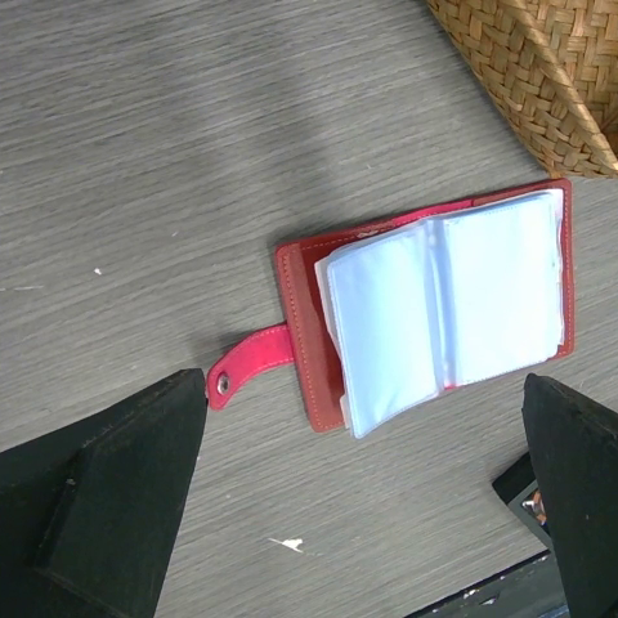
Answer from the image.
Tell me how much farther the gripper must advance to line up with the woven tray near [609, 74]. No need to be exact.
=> around 186 mm
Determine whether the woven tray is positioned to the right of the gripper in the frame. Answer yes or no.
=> yes
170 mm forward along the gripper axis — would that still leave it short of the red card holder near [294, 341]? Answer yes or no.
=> no
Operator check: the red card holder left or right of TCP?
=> left
